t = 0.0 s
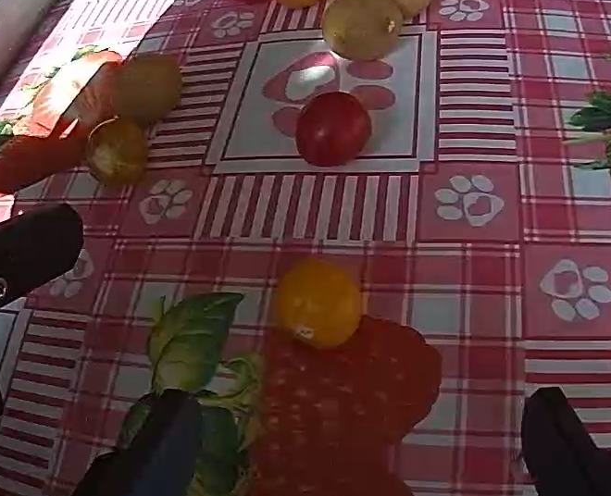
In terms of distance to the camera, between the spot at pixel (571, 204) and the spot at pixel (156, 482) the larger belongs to the spot at pixel (571, 204).
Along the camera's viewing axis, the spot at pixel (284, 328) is 139 mm out.
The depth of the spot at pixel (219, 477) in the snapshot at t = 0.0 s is 132 mm.
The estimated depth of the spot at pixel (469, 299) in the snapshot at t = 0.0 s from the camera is 142 mm.
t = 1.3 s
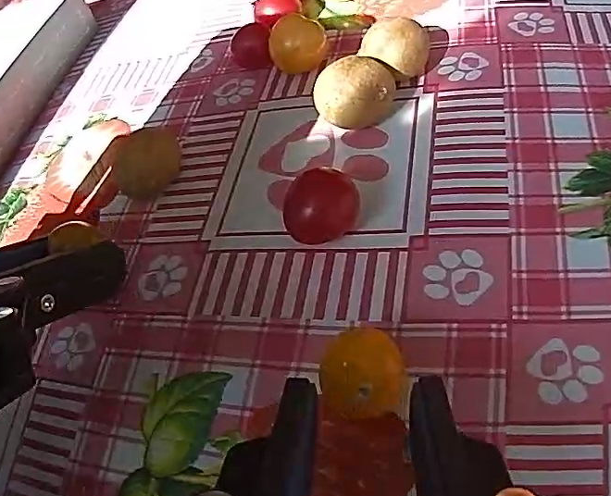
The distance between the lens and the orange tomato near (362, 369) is 131 mm.
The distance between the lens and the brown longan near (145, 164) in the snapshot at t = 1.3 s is 201 mm.
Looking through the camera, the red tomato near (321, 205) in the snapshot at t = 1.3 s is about 163 mm away.
